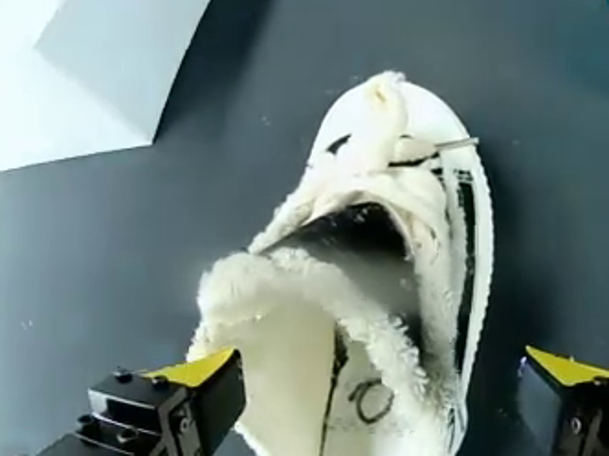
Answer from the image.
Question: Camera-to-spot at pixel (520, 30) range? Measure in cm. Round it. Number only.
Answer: 23

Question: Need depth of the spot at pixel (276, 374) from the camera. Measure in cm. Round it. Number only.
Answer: 14

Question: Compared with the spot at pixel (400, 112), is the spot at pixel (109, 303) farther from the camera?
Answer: yes

